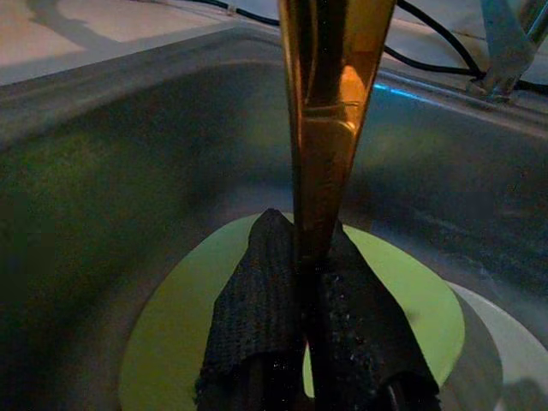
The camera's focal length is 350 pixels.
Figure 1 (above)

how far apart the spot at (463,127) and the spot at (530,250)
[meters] The segment joining the spot at (463,127) and the spot at (530,250) has a length of 0.138 metres.
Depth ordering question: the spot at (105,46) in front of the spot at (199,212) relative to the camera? yes
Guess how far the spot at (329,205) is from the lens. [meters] The range from the camera to the spot at (329,205) is 0.064 metres.
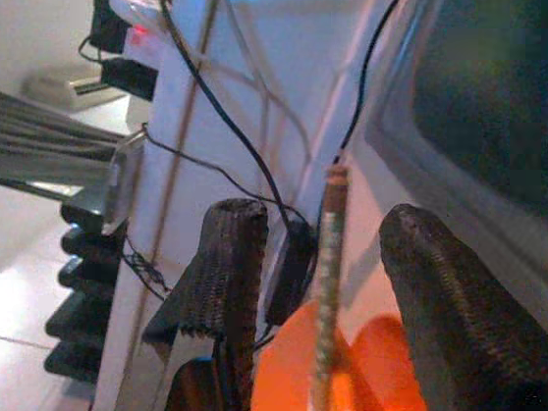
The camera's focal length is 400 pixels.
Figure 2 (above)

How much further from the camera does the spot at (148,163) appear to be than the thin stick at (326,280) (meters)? The depth of the spot at (148,163) exceeds that of the thin stick at (326,280) by 0.365 metres.
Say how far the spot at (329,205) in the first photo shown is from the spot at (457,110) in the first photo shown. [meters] The spot at (457,110) in the first photo shown lies at a distance from the spot at (329,205) in the first photo shown of about 0.291 metres.
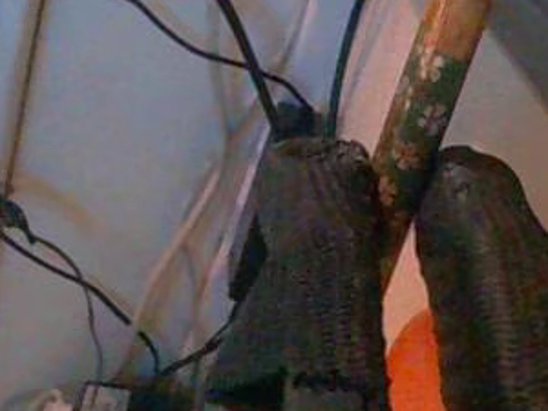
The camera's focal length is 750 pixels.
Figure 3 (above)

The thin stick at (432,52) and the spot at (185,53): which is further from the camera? Looking at the thin stick at (432,52) and the spot at (185,53), the one further back is the spot at (185,53).
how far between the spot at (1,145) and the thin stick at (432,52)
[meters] Between the spot at (1,145) and the thin stick at (432,52), the distance is 0.456 metres.
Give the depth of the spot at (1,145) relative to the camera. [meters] The spot at (1,145) lies at roughly 0.505 metres from the camera.
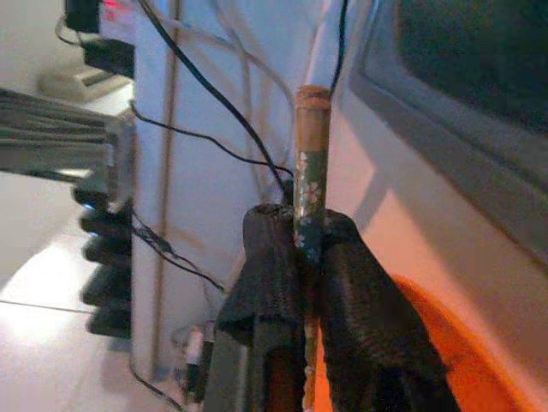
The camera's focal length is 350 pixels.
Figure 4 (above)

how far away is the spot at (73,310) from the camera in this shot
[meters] From the look of it, the spot at (73,310) is 0.809 metres from the camera.
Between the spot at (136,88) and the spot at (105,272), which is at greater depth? Of the two, the spot at (136,88) and the spot at (105,272), the farther is the spot at (105,272).
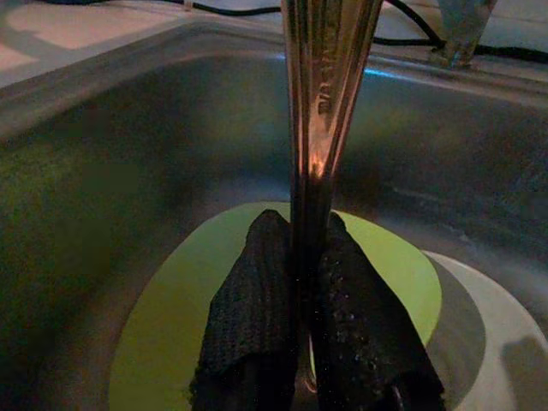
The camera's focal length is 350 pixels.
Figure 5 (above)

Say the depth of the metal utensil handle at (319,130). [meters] From the lens, the metal utensil handle at (319,130) is about 0.073 metres away.
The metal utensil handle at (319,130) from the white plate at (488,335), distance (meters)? The Euclidean distance from the metal utensil handle at (319,130) to the white plate at (488,335) measures 0.237 metres.
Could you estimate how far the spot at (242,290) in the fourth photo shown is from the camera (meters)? From the look of it, the spot at (242,290) in the fourth photo shown is 0.067 metres from the camera.
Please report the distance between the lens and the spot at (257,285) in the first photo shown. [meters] In camera coordinates, the spot at (257,285) in the first photo shown has a depth of 0.065 metres.
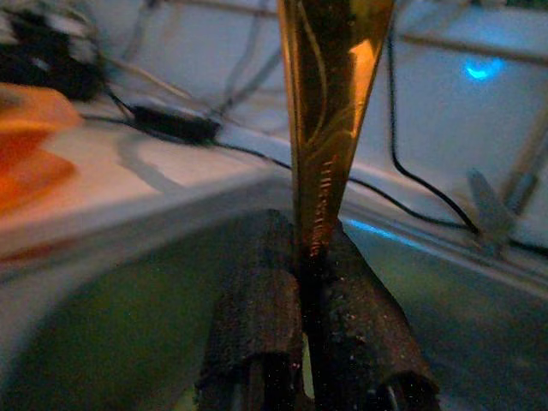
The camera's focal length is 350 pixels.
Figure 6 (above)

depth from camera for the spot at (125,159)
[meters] Measured from the camera, the spot at (125,159) is 0.398 metres away.
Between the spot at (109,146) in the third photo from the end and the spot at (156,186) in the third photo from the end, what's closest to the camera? Of the spot at (109,146) in the third photo from the end and the spot at (156,186) in the third photo from the end, the shallower in depth is the spot at (109,146) in the third photo from the end.
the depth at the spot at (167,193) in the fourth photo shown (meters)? Relative to the camera, the spot at (167,193) in the fourth photo shown sits at a depth of 0.477 metres.
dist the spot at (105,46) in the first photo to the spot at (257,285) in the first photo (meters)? The spot at (257,285) in the first photo lies at a distance from the spot at (105,46) in the first photo of about 0.279 metres.
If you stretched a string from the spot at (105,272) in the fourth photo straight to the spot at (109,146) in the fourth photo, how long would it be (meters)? The spot at (105,272) in the fourth photo and the spot at (109,146) in the fourth photo are 0.367 metres apart.
